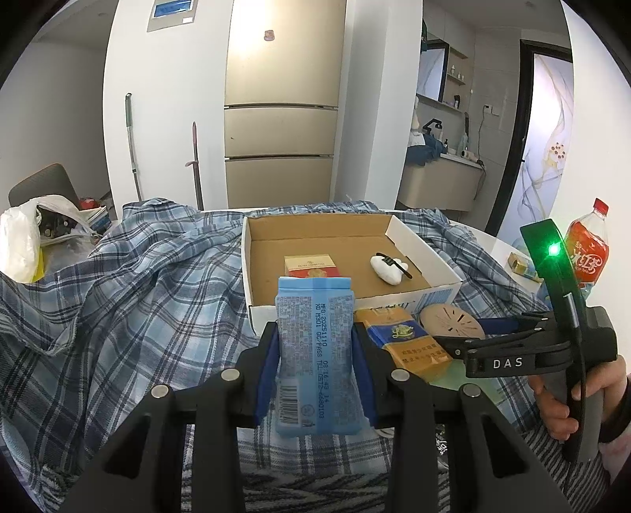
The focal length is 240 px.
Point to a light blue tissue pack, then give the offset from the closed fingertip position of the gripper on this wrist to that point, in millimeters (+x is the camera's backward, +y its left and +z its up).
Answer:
(316, 347), offset (25, 0, -2)

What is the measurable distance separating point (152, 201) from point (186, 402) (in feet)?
1.382

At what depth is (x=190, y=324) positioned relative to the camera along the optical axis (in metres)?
0.216

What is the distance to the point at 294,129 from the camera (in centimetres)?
97.6

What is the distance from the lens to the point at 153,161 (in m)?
1.227

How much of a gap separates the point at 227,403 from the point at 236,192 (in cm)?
114.5

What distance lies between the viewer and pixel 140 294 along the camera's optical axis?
223 mm

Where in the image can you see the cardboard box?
[252, 283]

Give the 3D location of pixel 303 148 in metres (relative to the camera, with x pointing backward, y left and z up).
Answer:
(-1.045, 0.057, 0.550)

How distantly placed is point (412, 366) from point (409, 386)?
0.307 feet

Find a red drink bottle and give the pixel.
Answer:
(588, 252)

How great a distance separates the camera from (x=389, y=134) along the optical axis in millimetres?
1172

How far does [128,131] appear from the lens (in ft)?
3.364

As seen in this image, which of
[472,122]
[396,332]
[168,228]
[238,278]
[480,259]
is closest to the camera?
[396,332]

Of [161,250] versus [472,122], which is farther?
[472,122]

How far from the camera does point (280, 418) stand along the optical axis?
3.74 inches

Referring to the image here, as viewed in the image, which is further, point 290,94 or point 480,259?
point 290,94

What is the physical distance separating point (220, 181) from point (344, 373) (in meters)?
1.638

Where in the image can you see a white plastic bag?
[20, 240]

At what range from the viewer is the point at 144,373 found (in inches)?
6.04

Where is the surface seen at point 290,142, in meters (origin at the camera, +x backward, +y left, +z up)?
(-1.010, 0.116, 0.570)
